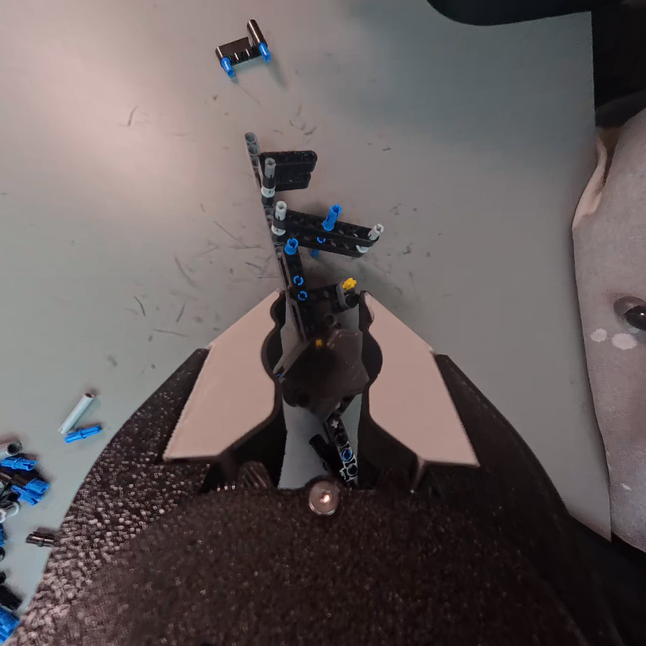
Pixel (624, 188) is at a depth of 16.4 cm.
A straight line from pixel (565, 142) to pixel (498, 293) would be 12.4 cm long.
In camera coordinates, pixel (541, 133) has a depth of 19.4 cm.
